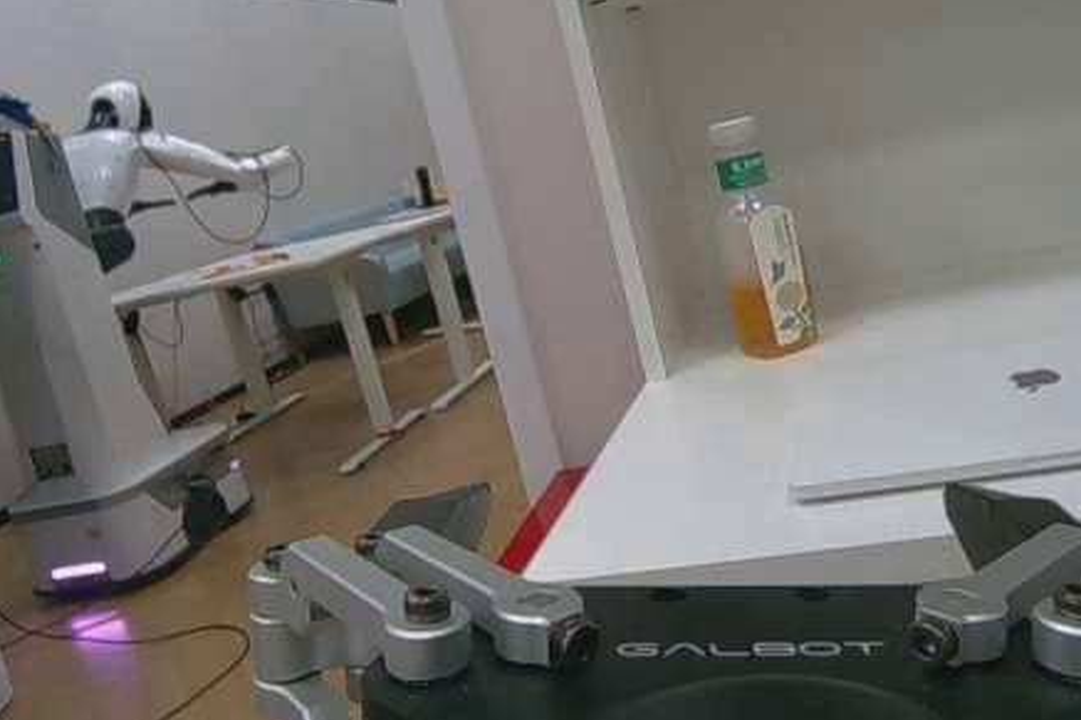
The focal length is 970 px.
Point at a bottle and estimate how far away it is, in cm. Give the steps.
Location: (773, 303)
Edges: (736, 120), (780, 354)
Span in the image = √((780 - 736)² + (354 - 120)²) = 238 px
Real span ≈ 19.5 cm
Depth = focal length · real span / span in the image = 970 · 19.5 / 238 = 79.5 cm
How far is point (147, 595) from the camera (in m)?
2.586
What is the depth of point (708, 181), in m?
1.015
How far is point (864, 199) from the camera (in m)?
0.992
